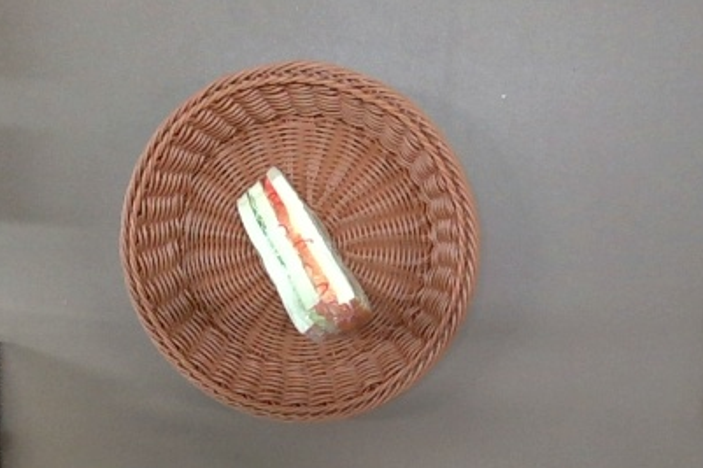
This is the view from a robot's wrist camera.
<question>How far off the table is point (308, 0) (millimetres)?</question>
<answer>0 millimetres</answer>
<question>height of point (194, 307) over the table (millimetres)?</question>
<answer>16 millimetres</answer>
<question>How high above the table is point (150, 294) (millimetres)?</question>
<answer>46 millimetres</answer>
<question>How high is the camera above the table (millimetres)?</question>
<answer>606 millimetres</answer>
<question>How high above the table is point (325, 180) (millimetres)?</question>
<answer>19 millimetres</answer>
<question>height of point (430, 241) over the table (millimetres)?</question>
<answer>16 millimetres</answer>
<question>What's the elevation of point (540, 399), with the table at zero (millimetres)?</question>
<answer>0 millimetres</answer>
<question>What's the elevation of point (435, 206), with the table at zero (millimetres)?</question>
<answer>26 millimetres</answer>
